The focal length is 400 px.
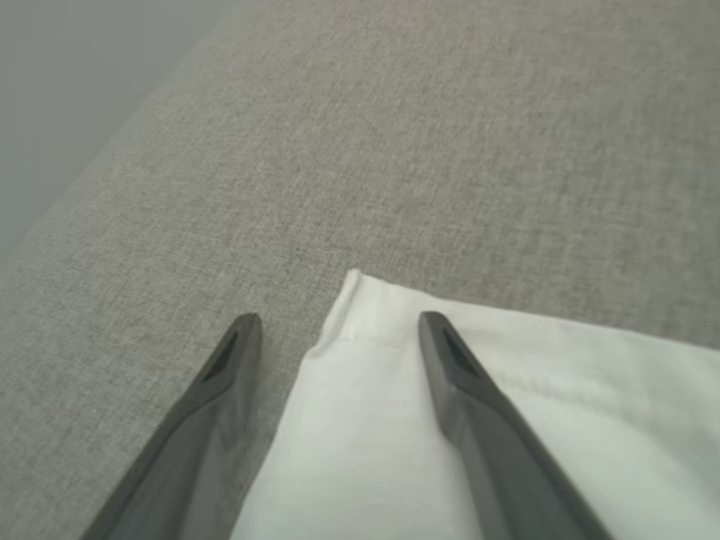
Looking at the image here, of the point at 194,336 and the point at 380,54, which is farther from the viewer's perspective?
the point at 380,54

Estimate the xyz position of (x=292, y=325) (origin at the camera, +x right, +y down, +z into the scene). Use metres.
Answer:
(-0.018, 0.015, 0.104)

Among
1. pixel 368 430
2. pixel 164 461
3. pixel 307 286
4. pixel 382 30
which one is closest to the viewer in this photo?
pixel 164 461

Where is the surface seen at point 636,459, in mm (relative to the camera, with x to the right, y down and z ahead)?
(54, 37, 75)

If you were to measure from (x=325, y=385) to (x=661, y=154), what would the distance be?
0.12m

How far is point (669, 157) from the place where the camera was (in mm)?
115

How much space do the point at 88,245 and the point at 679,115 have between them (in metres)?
0.20

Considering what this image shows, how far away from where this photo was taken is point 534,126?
13.0cm

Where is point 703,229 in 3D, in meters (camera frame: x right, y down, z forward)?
(0.088, -0.010, 0.101)

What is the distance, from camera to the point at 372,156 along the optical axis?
0.444 feet

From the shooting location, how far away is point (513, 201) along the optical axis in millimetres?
115

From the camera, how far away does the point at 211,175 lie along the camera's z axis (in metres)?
0.15

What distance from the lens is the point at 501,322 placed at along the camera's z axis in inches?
3.74

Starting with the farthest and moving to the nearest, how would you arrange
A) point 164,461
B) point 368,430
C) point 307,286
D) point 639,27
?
point 639,27, point 307,286, point 368,430, point 164,461

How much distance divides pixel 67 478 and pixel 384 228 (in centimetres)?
10.6

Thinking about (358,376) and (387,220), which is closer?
(358,376)

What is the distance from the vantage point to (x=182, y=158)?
0.522 ft

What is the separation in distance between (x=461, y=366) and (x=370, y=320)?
0.092ft

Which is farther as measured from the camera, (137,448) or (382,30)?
(382,30)

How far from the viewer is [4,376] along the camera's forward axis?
0.12m

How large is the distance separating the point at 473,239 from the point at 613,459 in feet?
0.20

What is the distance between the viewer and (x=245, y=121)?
0.16m

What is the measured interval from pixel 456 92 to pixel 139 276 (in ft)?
0.42
